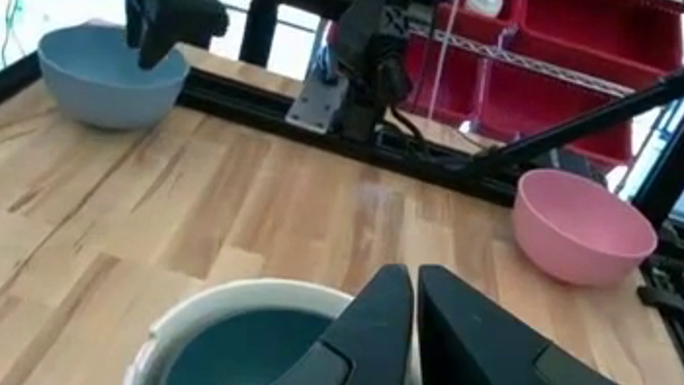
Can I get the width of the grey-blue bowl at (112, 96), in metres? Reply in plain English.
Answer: The width across the grey-blue bowl at (112, 96) works out to 0.143 metres.
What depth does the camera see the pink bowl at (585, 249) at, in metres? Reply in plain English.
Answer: In this image, the depth of the pink bowl at (585, 249) is roughly 0.611 metres.
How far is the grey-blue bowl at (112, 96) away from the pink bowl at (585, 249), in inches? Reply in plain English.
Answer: Measured point to point, the grey-blue bowl at (112, 96) and the pink bowl at (585, 249) are 19.1 inches apart.
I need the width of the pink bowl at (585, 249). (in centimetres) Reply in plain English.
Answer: The width of the pink bowl at (585, 249) is 13.2 centimetres.
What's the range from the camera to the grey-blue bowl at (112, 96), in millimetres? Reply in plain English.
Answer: Measured from the camera, the grey-blue bowl at (112, 96) is 620 millimetres away.
